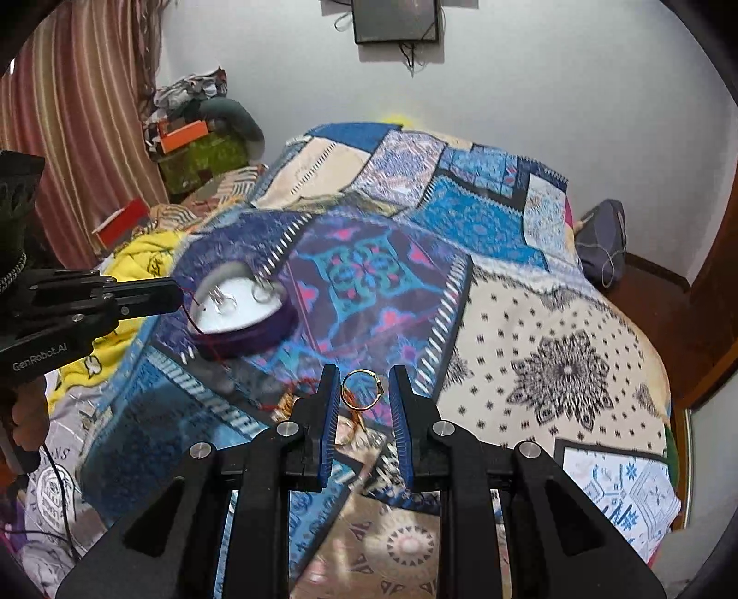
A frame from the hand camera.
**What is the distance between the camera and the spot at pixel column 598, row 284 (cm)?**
97.7 centimetres

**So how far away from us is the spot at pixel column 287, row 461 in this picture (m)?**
0.067 metres

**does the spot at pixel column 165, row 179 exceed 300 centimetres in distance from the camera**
No

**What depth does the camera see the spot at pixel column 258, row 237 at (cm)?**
34.4 centimetres

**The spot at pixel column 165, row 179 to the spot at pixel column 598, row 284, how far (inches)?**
99.6 inches

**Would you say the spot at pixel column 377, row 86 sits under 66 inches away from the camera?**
Yes

